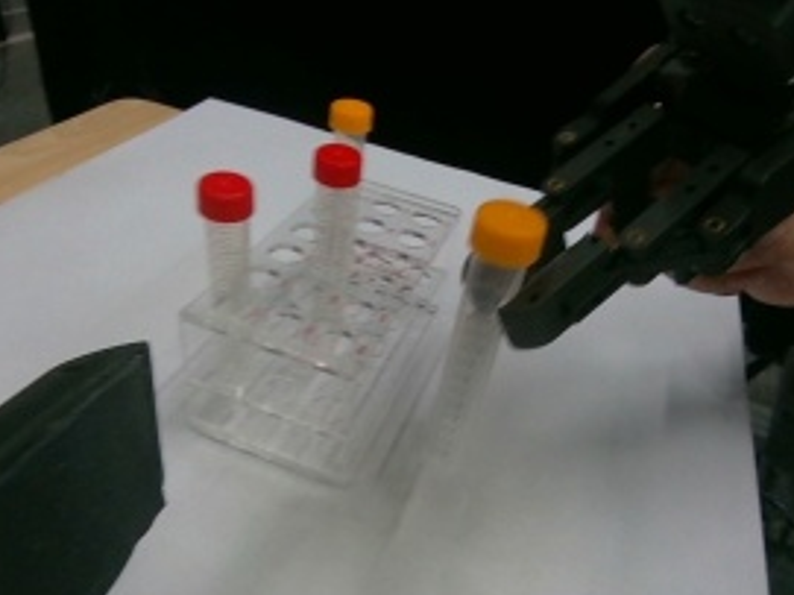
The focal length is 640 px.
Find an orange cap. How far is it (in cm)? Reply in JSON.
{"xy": [511, 224], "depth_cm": 18.2}
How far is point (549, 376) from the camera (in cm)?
37.3
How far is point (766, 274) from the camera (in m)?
0.263
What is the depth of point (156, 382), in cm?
32.7
